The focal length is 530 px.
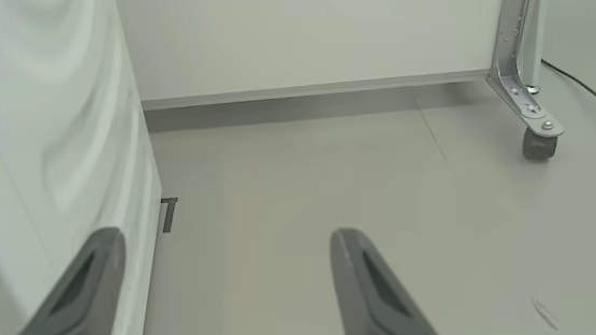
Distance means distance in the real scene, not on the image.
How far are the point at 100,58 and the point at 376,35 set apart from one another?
0.445m

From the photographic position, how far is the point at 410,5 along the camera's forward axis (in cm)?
80.7

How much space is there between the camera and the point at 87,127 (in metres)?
0.430

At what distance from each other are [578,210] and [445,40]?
30.3cm

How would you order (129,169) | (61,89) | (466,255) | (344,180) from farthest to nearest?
(344,180), (466,255), (129,169), (61,89)

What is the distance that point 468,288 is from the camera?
1.979 feet

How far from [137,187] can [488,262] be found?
0.410m

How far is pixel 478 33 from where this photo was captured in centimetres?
84.3

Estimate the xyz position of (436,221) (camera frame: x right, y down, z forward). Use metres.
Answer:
(0.168, 0.069, 0.696)

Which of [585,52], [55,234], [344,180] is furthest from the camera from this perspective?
[585,52]

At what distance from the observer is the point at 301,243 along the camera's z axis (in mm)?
667

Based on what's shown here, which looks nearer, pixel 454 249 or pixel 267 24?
pixel 454 249

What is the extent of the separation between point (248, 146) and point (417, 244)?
1.065ft

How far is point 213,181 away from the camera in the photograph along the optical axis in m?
0.783

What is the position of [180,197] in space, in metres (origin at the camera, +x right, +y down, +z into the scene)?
(-0.172, 0.041, 0.753)

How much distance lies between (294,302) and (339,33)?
1.356 ft

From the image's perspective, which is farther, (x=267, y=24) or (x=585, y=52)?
(x=585, y=52)

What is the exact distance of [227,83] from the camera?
2.724 feet

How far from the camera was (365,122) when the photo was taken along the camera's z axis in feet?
2.954

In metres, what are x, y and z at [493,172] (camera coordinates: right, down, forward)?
(0.259, 0.009, 0.776)

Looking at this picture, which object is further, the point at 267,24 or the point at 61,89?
the point at 267,24

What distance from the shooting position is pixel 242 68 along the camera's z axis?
0.822m

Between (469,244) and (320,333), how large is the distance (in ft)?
0.732
